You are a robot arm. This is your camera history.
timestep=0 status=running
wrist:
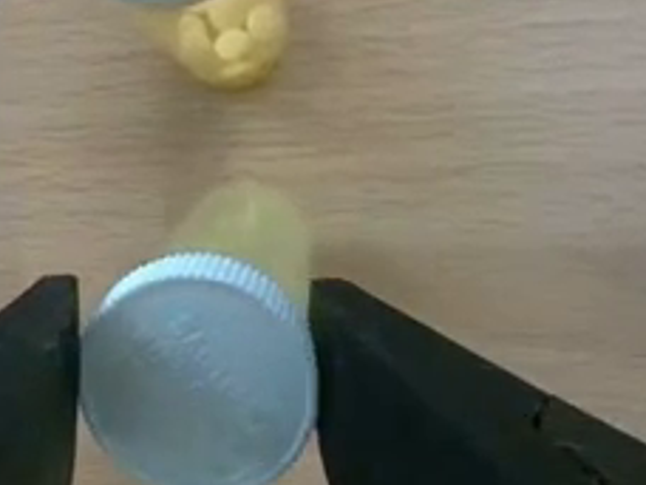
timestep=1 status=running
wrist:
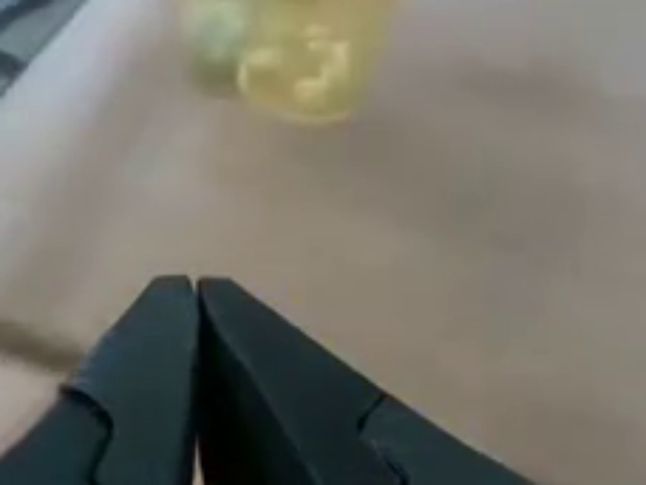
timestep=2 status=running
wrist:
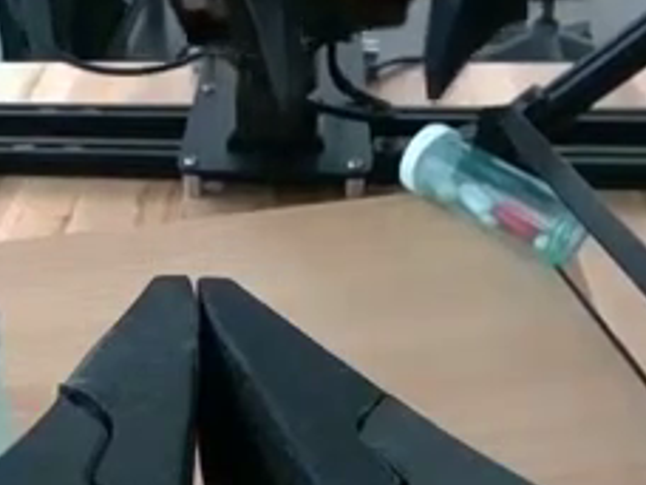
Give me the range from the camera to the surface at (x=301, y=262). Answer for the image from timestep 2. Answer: ~31.8 cm
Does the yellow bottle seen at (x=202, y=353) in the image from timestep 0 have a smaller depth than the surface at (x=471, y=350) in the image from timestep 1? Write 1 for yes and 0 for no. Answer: 1
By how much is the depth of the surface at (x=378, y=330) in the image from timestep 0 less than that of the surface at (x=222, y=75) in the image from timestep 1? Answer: 14.4 cm
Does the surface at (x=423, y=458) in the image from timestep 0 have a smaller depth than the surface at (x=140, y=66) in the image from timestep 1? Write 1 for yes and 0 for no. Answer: 1
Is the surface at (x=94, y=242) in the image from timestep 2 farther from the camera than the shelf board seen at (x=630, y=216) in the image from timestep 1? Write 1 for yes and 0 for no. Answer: 1
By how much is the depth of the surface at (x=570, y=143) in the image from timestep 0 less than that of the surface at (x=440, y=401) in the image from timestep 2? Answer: 11.3 cm
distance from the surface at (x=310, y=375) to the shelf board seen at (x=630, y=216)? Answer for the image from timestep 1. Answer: ~14.3 cm
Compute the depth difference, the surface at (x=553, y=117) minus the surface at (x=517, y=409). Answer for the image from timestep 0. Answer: ~8.1 cm
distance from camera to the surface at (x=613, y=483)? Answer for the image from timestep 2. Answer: ~25.2 cm
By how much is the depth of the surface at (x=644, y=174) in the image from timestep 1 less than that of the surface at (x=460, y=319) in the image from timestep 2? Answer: 8.2 cm
